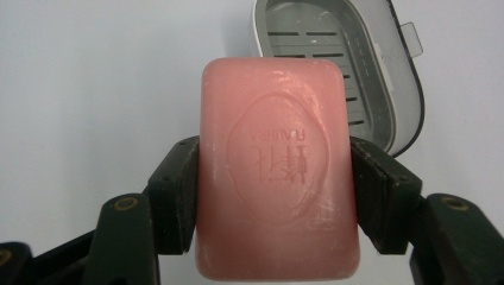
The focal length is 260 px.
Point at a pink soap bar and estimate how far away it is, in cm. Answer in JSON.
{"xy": [277, 223], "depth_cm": 7.6}
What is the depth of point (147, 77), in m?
0.20
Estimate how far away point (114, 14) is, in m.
0.20
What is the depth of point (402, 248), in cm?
7.1
